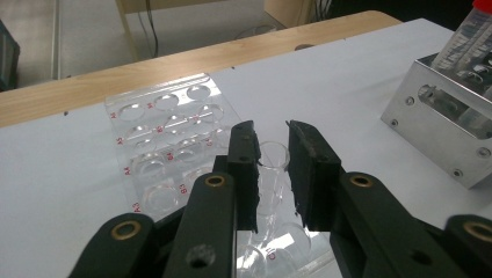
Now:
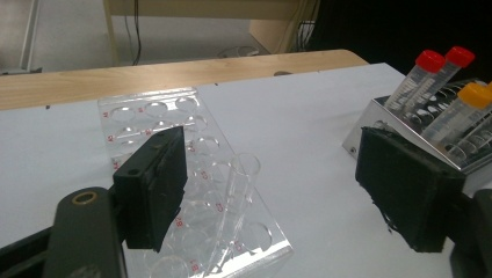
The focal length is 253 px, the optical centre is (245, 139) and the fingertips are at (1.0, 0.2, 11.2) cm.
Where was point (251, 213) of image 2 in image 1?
[283, 212]
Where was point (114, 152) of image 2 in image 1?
[131, 153]
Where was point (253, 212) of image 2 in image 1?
[285, 210]
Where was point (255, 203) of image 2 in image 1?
[287, 199]
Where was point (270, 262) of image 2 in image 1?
[313, 271]
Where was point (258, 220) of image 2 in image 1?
[292, 220]
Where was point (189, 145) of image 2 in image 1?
[207, 138]
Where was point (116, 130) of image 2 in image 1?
[126, 131]
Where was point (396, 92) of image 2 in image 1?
[446, 47]
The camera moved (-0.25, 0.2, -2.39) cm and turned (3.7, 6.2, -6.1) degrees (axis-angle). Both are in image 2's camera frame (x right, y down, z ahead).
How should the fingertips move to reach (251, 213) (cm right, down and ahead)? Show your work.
Match in image 1: (283, 212)
Lens distortion: small
With the camera's turn undone = (283, 212) rotated by (-3.7, -6.2, 6.1) degrees = (247, 232)
Parallax in y = 232 - 213 = 19 px
Pixels from centre = 232 - 139 = 93 px
Depth = (focal length * move down - pixels from centre * move ahead) / parallax = (253 * 0.2 - 93 * (-2.39)) / 19 = (50.6 - (-222.27)) / 19 = 272.87 / 19 = 14.4 cm
Right of the camera = (x - centre x) * depth / focal length = (251 - 245) * 14.4 / 253 = 0.3 cm
Down from the camera = (y - centre y) * depth / focal length = (213 - 139) * 14.4 / 253 = 4.2 cm
From the fingertips = (right, down, depth) - fingertips = (0.3, 4.2, 14.4) - (1.0, 0.2, 11.2) = (-0.7, 4.0, 3.2) cm
Is that point where the fingertips would close? no
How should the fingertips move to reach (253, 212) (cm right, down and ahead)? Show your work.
Match in image 1: (285, 210)
Lens distortion: small
With the camera's turn undone = (285, 210) rotated by (-3.7, -6.2, 6.1) degrees = (249, 230)
Parallax in y = 230 - 212 = 18 px
Pixels from centre = 230 - 139 = 91 px
Depth = (focal length * move down - pixels from centre * move ahead) / parallax = (253 * 0.2 - 91 * (-2.39)) / 18 = (50.6 - (-217.49)) / 18 = 268.09 / 18 = 14.9 cm
Right of the camera = (x - centre x) * depth / focal length = (253 - 245) * 14.9 / 253 = 0.5 cm
Down from the camera = (y - centre y) * depth / focal length = (212 - 139) * 14.9 / 253 = 4.3 cm
From the fingertips = (right, down, depth) - fingertips = (0.5, 4.3, 14.9) - (1.0, 0.2, 11.2) = (-0.5, 4.1, 3.7) cm
Is that point where the fingertips would close? no
